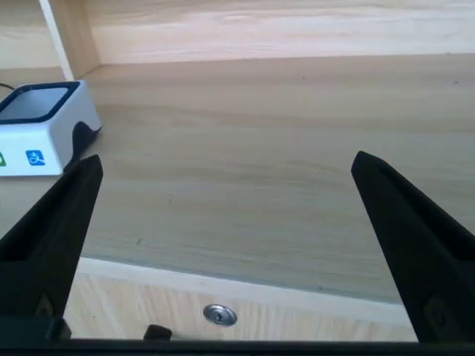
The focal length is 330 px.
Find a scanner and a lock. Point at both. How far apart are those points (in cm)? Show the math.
Scanner: at (34, 129), depth ~ 31.2 cm
Lock: at (219, 315), depth ~ 23.6 cm
Gap in the image plane ~ 22.9 cm
Depth gap = 31.2 - 23.6 = 7.6 cm
Total distance = sqrt(gap in the image plane**2 + depth gap**2) = sqrt(22.9**2 + 7.6**2) = 24.1 cm
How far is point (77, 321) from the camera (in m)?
0.30
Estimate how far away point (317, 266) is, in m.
0.21
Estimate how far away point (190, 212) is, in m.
0.28
